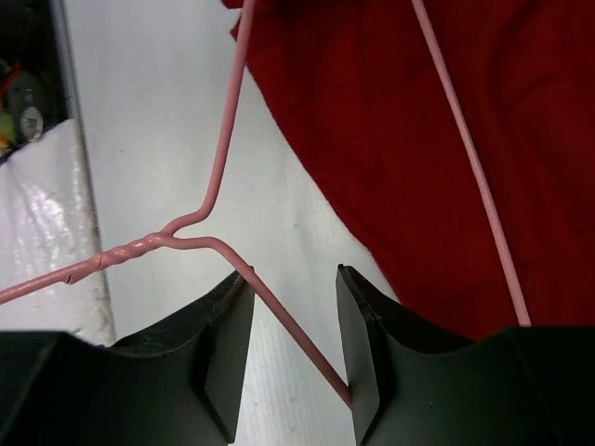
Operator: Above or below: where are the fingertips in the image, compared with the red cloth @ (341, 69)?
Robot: below
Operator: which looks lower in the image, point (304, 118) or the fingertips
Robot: the fingertips
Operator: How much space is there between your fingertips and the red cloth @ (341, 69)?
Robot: 4.2 inches
